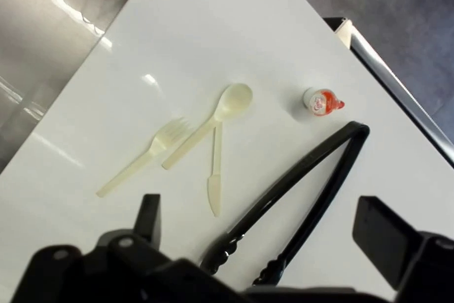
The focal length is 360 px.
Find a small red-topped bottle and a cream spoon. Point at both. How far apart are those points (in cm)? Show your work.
Small red-topped bottle: pixel (322, 101), depth ≈ 43.9 cm
Cream spoon: pixel (235, 99), depth ≈ 44.6 cm
Offset in the image plane ≈ 10.4 cm
Depth offset = 44.6 − 43.9 = 0.7 cm
Total distance = √(offset in the image plane² + depth offset²) = √(10.4² + 0.7²) = 10.4 cm
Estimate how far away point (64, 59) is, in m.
0.55
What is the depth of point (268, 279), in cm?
53.6
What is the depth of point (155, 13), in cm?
39.9
